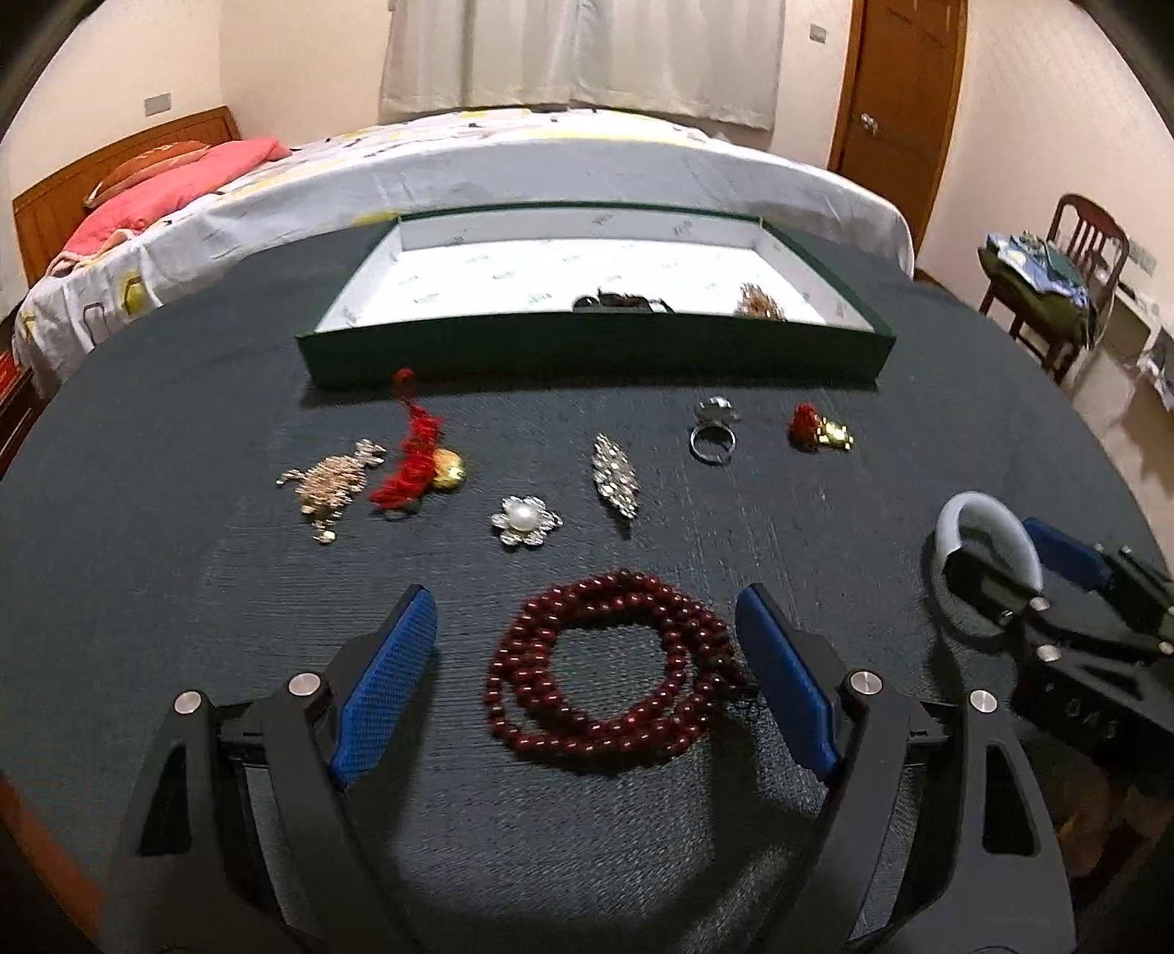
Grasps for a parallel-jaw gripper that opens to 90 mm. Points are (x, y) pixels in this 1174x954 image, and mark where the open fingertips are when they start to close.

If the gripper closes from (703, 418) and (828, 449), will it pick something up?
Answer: No

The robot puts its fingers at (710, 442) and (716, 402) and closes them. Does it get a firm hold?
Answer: Yes

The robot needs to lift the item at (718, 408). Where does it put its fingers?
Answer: [[646, 403], [777, 438]]

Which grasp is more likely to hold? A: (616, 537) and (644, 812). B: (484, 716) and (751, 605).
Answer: A

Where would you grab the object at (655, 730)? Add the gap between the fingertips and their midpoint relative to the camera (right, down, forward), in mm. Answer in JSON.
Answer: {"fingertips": [[612, 553], [627, 790]], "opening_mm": 77, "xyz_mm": [9, 55, 124]}

